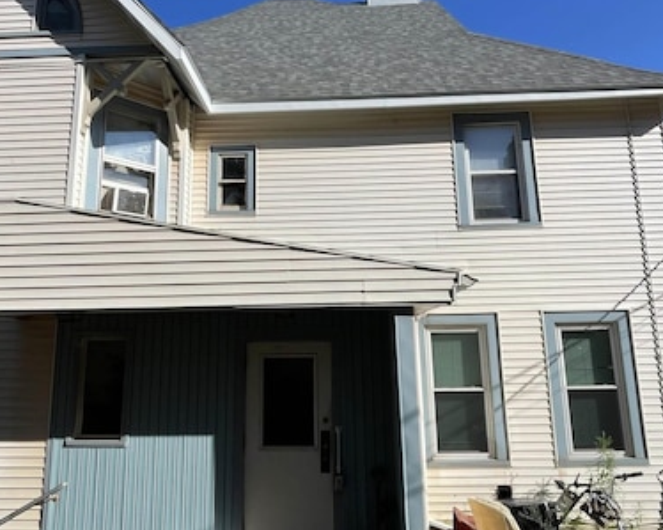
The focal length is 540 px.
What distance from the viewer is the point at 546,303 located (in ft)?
24.1

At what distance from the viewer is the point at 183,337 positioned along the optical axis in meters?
6.20

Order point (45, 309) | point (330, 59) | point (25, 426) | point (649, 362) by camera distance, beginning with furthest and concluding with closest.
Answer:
1. point (330, 59)
2. point (649, 362)
3. point (25, 426)
4. point (45, 309)

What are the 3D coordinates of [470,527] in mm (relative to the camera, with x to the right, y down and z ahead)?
(1429, 2754, 5923)

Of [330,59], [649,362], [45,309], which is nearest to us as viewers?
[45,309]

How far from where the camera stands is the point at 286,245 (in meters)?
4.71

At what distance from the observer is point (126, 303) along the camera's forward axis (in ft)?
15.0

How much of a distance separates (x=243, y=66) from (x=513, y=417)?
647 centimetres

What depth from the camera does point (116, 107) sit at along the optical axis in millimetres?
6493

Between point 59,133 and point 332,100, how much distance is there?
3589 millimetres

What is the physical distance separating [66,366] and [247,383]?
2.05 m

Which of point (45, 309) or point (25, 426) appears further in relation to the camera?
point (25, 426)

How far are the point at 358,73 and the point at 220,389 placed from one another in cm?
511

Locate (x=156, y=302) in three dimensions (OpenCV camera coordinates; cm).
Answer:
(-155, 32, 459)

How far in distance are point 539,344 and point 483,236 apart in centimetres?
156

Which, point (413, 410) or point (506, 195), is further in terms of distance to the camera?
point (506, 195)

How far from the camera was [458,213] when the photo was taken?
7584 millimetres

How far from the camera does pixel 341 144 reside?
775cm

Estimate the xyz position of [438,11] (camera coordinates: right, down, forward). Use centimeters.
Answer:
(209, -508, 1093)

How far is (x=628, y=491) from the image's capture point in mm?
6957

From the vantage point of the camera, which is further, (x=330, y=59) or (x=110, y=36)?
(x=330, y=59)

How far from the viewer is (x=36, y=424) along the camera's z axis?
18.3 ft

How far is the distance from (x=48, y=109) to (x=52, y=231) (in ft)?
7.20
